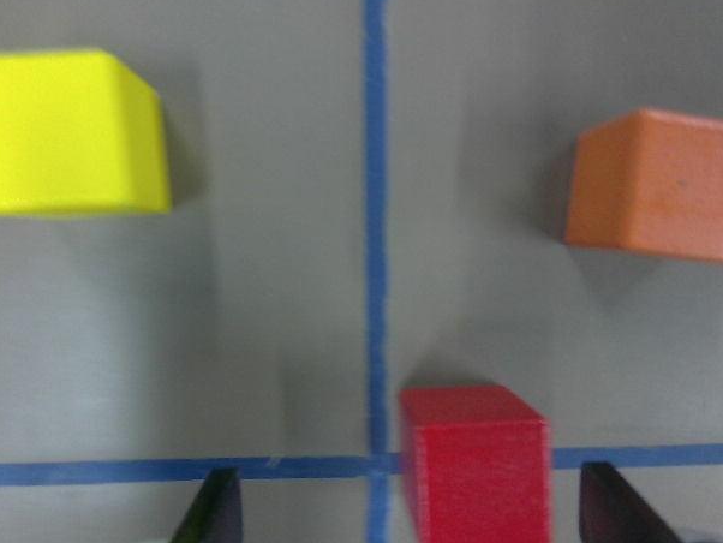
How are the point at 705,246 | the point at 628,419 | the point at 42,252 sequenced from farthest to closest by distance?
the point at 628,419
the point at 42,252
the point at 705,246

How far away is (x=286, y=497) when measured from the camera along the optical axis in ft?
0.81

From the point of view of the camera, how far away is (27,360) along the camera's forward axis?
23.3cm

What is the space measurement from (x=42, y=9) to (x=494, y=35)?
0.18 m

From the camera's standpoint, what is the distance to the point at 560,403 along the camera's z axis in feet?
0.82

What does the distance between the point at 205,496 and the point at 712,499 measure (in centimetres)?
24.7

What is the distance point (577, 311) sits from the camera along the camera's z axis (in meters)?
0.25

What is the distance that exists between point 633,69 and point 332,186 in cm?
14.1

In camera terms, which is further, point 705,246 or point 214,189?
point 214,189

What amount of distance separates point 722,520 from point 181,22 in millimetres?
331

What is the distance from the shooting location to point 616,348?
0.25 meters

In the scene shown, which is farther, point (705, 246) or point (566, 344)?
point (566, 344)

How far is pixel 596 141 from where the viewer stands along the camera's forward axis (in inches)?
8.78

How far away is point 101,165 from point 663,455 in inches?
10.47

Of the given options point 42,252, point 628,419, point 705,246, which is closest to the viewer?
point 705,246

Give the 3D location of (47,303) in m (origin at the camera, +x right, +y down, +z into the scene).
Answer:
(-0.131, 0.013, 0.232)

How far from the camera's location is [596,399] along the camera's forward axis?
9.93 inches

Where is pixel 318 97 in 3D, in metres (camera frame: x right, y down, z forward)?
(-0.018, -0.073, 0.233)

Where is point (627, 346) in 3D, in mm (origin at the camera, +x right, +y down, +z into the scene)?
(121, 34, 251)

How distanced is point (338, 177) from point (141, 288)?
0.313ft

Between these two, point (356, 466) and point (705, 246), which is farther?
point (356, 466)

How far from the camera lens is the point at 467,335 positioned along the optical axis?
0.25 meters

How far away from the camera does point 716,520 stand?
0.26m
